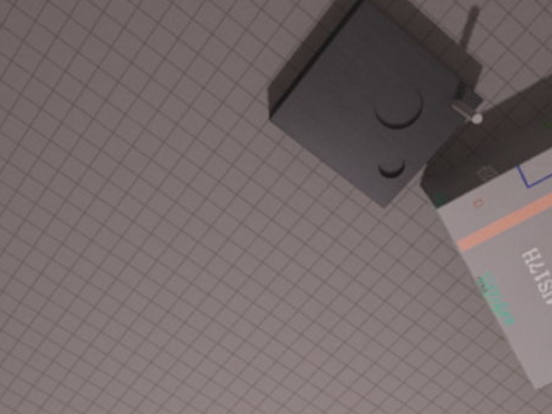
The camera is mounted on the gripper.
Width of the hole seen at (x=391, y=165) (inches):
0.7 in
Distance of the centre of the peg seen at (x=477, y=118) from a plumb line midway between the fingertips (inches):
4.5 in
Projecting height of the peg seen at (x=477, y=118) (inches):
1.6 in
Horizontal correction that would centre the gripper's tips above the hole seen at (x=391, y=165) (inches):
3.4 in
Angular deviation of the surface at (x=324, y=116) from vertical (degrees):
90°
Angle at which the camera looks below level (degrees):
69°
